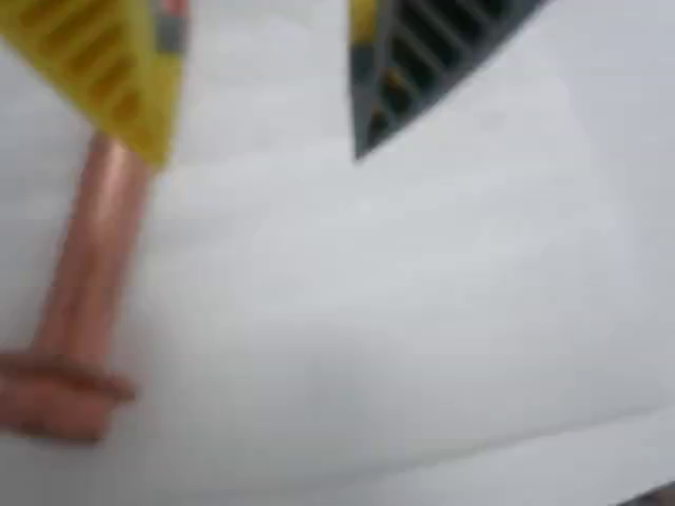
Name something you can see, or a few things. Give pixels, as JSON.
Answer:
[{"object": "bolt", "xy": [83, 290]}]

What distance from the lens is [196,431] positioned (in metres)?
0.18
